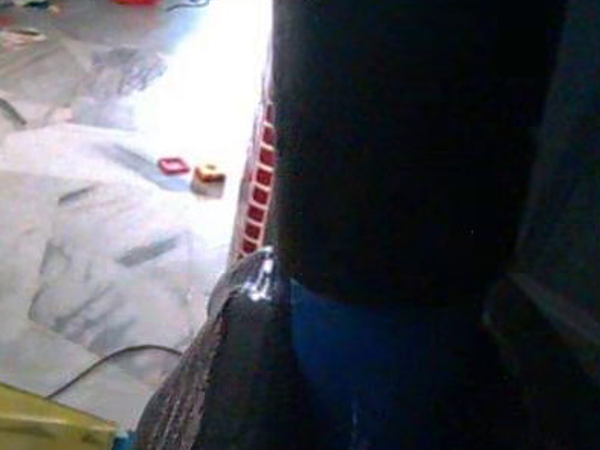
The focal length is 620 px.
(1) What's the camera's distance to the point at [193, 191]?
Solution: 154.1 centimetres
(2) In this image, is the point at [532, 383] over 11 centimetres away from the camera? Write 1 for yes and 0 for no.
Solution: 0
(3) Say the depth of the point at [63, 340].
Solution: 108.0 centimetres
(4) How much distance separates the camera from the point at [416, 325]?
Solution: 6.2 centimetres
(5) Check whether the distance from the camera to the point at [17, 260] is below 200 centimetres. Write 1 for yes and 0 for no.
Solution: 1
